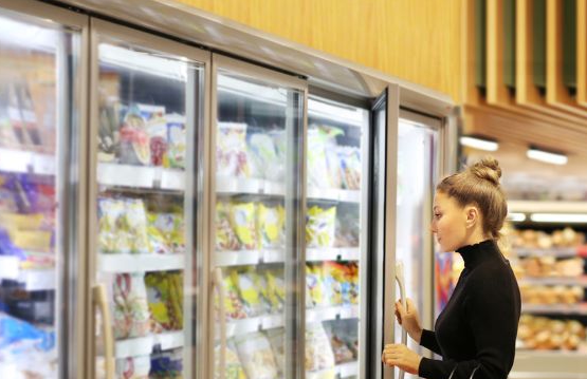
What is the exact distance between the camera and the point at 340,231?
3988 mm

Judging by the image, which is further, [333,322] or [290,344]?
[333,322]

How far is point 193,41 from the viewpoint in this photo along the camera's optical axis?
283cm

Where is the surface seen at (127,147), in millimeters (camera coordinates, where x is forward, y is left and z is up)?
(2823, 507, 129)

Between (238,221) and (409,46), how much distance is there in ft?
5.23

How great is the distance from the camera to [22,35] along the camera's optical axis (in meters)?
2.34

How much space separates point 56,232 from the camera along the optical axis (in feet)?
7.95

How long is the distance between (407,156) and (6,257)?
8.12 feet

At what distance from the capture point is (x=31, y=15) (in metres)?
2.28

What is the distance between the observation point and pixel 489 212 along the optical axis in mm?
2954

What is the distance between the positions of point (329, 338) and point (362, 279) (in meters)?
0.30

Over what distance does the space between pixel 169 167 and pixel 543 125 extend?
4.52 meters

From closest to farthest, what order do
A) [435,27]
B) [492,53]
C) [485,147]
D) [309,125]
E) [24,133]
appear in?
1. [24,133]
2. [309,125]
3. [435,27]
4. [492,53]
5. [485,147]

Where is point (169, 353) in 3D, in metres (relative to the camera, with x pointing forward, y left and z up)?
(2.99, 0.40, -0.53)

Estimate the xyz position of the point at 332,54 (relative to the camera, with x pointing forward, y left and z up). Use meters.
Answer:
(3.74, -0.16, 0.55)

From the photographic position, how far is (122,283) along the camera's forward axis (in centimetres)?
283

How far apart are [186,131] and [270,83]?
0.41 meters

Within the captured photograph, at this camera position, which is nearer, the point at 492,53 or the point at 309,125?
the point at 309,125

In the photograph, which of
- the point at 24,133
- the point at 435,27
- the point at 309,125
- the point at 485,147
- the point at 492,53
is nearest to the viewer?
the point at 24,133

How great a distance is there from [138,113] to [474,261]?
3.78 ft

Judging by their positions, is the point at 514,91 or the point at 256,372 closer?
the point at 256,372

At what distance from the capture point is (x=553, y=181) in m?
14.3

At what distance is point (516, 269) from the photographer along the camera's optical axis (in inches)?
434
